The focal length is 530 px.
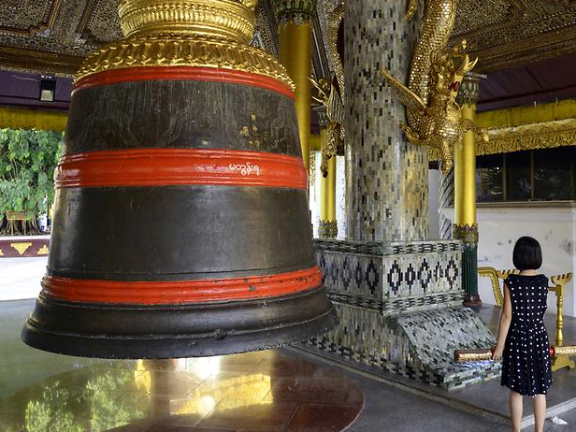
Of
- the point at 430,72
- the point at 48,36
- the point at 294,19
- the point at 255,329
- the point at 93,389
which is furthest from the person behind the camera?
the point at 48,36

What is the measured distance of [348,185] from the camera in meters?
4.34

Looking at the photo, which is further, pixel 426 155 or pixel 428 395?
pixel 426 155

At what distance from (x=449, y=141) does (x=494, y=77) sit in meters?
6.34

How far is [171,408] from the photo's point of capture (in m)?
2.94

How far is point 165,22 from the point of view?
1019 mm

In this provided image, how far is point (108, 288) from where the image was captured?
94 centimetres

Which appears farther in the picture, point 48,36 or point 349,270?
point 48,36

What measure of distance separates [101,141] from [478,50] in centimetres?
809

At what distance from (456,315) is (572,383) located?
0.93m

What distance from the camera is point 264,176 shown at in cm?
101

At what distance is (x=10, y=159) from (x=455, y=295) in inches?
742

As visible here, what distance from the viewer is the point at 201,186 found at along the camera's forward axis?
96cm

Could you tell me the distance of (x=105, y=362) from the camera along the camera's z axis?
172 inches

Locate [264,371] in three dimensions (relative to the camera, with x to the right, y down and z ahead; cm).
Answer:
(-15, 101, 354)

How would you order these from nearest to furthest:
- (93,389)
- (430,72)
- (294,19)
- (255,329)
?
(255,329) < (93,389) < (430,72) < (294,19)

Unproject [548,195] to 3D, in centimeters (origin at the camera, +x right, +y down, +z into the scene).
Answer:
(467, -36, 918)

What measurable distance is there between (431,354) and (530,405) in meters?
0.72

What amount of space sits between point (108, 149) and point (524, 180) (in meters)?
10.0

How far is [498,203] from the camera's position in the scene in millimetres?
9973

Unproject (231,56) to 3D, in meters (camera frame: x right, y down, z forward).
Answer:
(-0.11, -0.30, 1.00)

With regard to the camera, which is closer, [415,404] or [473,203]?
[415,404]

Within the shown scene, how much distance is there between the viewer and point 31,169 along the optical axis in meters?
19.3
